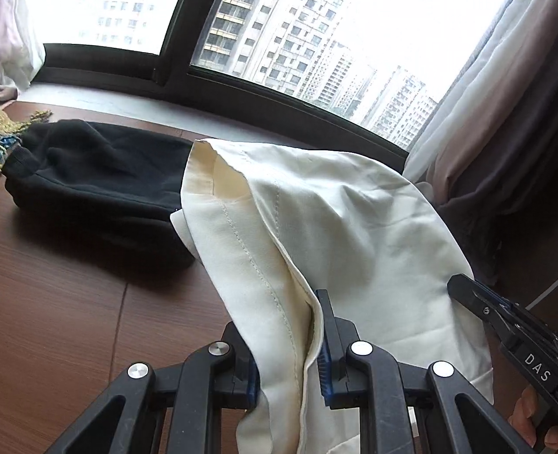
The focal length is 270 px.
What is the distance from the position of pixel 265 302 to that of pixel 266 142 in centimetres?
49.7

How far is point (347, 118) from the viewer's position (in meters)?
0.669

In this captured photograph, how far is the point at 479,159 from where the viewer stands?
49.6 centimetres

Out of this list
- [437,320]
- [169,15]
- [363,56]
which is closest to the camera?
[437,320]

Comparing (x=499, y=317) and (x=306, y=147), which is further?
(x=306, y=147)

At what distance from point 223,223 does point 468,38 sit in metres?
0.814

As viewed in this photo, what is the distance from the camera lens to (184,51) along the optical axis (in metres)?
0.466

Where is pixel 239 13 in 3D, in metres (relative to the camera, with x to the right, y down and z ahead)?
(-0.092, -0.468, 0.456)

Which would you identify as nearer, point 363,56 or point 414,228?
point 414,228

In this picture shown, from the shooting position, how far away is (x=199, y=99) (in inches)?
21.51

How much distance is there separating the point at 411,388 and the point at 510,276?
2.833 feet

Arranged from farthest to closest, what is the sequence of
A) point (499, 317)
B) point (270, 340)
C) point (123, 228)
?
1. point (123, 228)
2. point (499, 317)
3. point (270, 340)

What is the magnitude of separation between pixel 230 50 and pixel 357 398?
2.141ft

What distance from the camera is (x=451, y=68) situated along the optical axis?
545 millimetres

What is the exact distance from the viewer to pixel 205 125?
0.492 m

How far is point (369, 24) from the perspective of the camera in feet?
1.597

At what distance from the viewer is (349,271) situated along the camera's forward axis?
0.481ft

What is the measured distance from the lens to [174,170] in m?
0.282

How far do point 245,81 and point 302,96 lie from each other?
0.152 metres

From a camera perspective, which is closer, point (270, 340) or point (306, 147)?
point (270, 340)

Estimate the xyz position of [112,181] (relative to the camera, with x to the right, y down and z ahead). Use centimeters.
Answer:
(-15.8, -4.3, 22.1)

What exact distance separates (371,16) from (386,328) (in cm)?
66.3

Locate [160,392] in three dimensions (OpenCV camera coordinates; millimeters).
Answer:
(-34, 46, 61)
